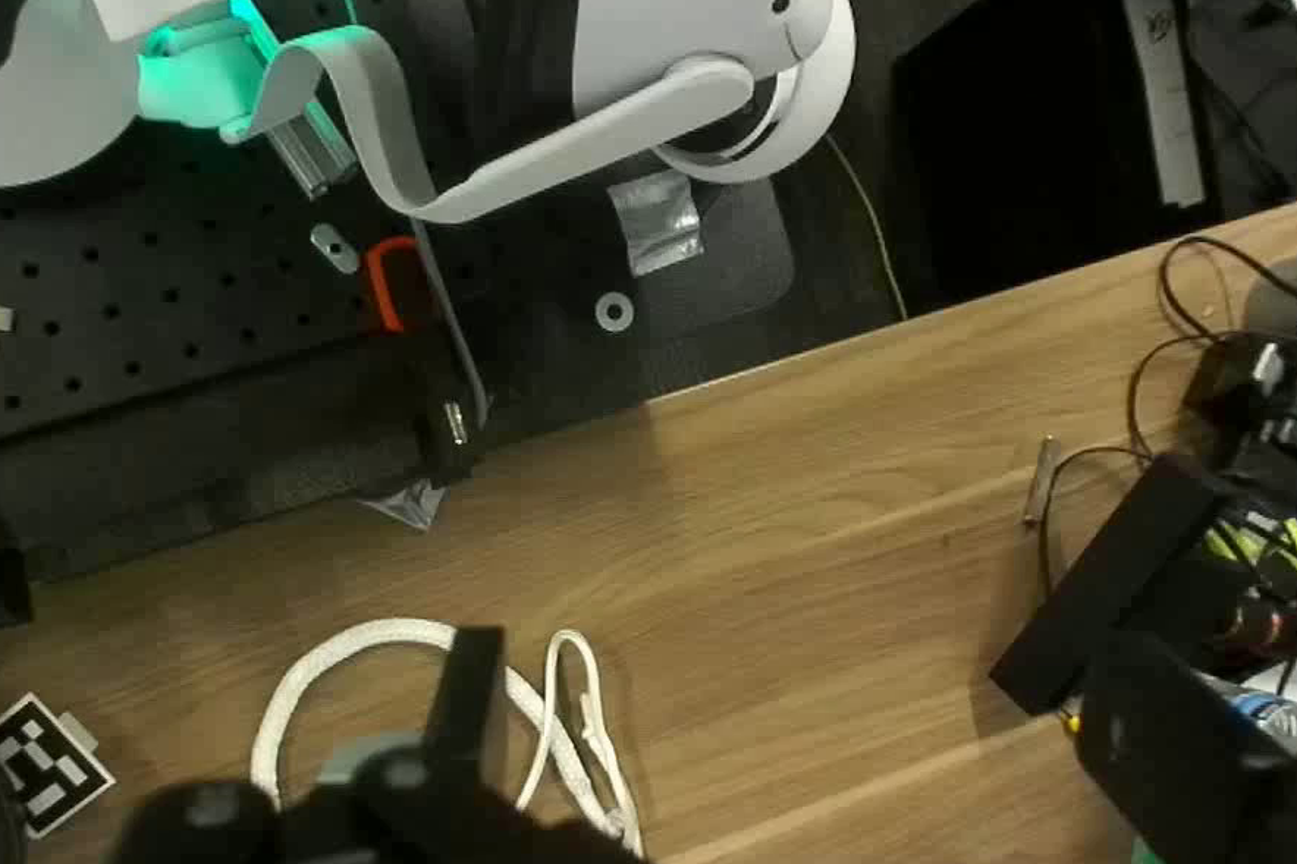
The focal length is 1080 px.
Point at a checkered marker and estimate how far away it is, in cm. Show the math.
Position in the image: (40, 745)
Edge pixels: (10, 709), (77, 810)
Size in the image = √((77 - 10)² + (810 - 709)²) = 121 px
True size ≈ 6.8 cm
Depth = focal length × true size / size in the image = 1080 × 6.8 / 121 = 60.7 cm
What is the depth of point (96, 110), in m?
0.42
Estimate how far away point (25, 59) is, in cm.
37.0
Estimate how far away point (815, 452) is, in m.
0.70
